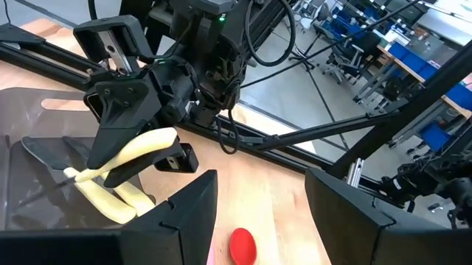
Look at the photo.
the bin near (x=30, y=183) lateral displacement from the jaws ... left: 25.9 centimeters
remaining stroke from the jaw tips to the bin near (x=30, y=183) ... 14.9 centimeters
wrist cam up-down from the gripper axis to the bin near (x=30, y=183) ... down: 9.6 centimeters
